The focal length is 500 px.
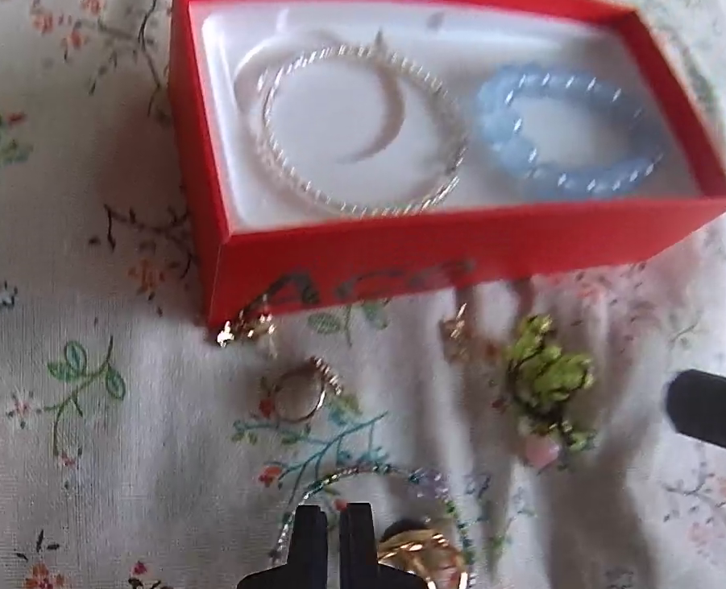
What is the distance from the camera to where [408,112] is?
0.178m

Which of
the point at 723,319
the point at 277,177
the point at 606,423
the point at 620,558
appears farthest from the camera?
the point at 723,319

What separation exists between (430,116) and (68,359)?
0.422 feet

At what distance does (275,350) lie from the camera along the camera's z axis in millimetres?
172

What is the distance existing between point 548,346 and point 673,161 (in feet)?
0.290

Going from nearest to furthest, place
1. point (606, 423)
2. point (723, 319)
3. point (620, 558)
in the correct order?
point (620, 558), point (606, 423), point (723, 319)

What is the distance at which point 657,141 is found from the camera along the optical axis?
0.657 ft

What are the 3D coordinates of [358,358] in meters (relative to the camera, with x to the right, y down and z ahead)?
(-0.001, 0.019, 0.179)

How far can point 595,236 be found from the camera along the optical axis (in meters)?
0.182

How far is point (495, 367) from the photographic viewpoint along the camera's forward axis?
0.641 ft

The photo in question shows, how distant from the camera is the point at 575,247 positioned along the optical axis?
0.189 meters

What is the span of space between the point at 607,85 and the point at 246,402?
0.170 m

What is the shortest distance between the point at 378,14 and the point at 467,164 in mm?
61

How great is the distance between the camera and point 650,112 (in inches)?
8.08

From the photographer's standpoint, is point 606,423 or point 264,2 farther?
point 606,423

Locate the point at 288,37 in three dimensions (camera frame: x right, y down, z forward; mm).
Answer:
(-22, -82, 174)

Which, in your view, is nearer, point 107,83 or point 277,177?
point 277,177

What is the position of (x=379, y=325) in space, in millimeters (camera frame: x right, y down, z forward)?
(5, 10, 186)

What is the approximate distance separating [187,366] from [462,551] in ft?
0.324

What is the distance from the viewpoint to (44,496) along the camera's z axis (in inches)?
5.18

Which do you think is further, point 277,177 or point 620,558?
point 620,558

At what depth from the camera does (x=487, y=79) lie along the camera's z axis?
0.190 metres

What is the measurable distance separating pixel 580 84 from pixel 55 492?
214mm
